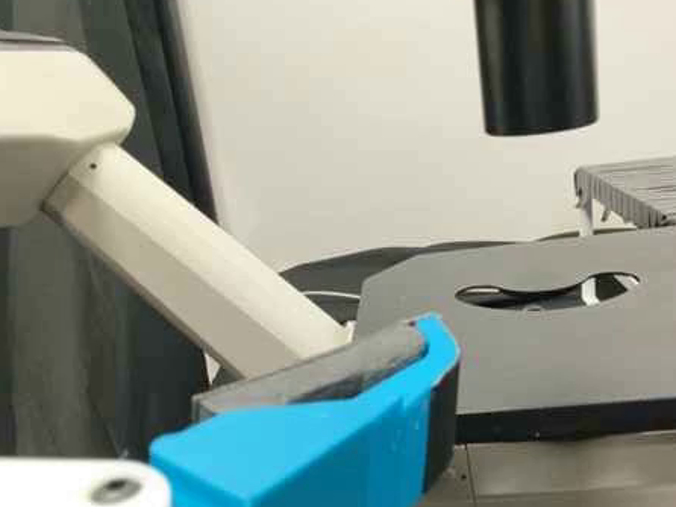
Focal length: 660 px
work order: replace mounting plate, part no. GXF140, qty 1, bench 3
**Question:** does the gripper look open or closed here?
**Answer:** it's hard to tell, since the fingers aren't clearly shown apart or together.

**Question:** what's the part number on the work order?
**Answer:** it's GXF140

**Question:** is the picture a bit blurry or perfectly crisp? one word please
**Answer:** blurry

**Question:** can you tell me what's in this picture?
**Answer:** a blue and black part sits in front of a dark flat plate with a cutout, with a black cylinder hanging above it, an off-white arm on the left and a pale wall behind.

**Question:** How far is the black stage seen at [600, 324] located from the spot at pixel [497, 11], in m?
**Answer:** 0.13 metres or so.

